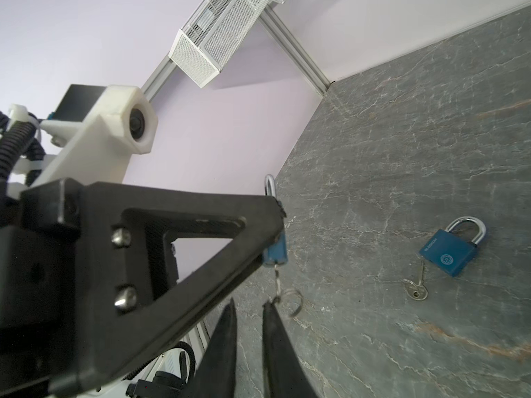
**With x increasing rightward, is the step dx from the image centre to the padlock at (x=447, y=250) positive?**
Yes.

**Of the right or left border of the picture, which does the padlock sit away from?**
Left.

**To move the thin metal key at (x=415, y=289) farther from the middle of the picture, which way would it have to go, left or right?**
Right.

